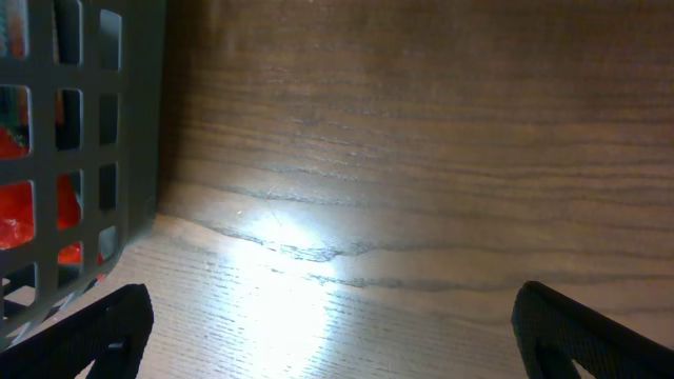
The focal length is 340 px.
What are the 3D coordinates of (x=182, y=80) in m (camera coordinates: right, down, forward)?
(-0.094, -0.067, 0.211)

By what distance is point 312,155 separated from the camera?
0.662ft

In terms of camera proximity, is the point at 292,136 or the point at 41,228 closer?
the point at 41,228

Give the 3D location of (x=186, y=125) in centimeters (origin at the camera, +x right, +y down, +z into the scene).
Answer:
(-9.3, -4.0, 21.7)

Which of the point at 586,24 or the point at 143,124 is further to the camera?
the point at 143,124

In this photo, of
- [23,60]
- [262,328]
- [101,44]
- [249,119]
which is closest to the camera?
[23,60]

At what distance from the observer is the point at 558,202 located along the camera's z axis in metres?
0.176

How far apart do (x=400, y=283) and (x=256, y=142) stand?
0.122 metres

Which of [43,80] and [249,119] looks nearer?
[43,80]

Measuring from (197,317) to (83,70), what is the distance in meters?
0.176

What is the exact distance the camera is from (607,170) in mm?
168

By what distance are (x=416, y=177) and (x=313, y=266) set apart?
0.085 meters

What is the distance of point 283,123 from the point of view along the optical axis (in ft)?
0.662

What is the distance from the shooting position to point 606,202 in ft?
0.561

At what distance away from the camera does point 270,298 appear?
22.8 cm

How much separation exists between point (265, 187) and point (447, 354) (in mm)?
151

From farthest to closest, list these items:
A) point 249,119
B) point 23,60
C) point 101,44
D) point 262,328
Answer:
point 262,328, point 249,119, point 101,44, point 23,60

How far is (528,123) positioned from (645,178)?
61 mm

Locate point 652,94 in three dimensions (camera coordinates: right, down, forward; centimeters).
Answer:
(14.9, -4.4, 15.8)

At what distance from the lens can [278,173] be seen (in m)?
0.209

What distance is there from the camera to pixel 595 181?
6.70 inches

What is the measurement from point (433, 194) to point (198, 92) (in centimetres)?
15.4

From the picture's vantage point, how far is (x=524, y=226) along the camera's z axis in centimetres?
18.2
